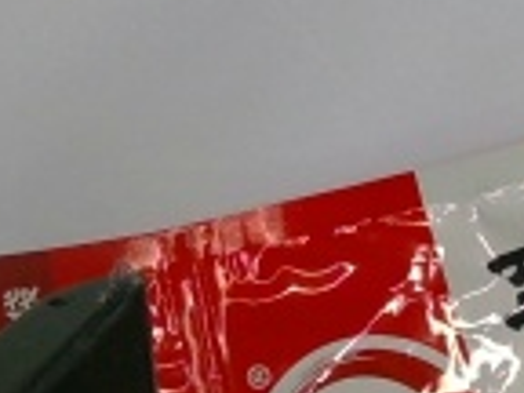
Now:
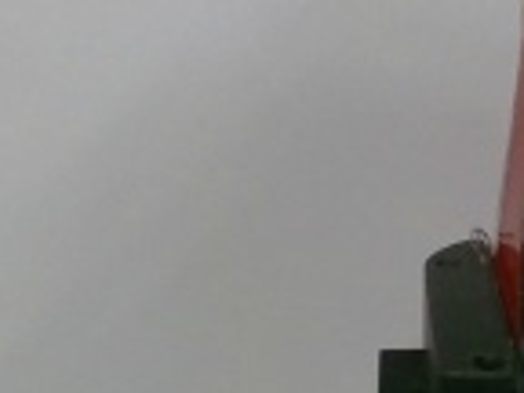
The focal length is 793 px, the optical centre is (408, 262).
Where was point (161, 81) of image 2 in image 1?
out of view
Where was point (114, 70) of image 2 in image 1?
out of view
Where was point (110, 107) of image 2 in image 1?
out of view
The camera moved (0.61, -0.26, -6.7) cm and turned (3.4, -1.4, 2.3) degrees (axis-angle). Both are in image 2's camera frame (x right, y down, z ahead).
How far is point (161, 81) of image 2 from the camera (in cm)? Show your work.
Same point in image 1: out of view, so can't triangulate
Depth by eye ~ 30.7 cm
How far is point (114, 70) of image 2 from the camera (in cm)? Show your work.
Same point in image 1: out of view, so can't triangulate
Depth by eye ~ 31.1 cm
